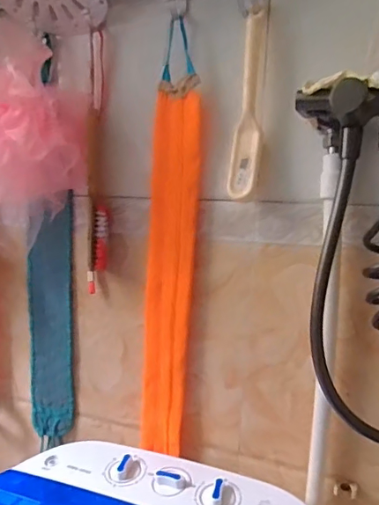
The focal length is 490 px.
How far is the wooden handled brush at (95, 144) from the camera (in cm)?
66.3
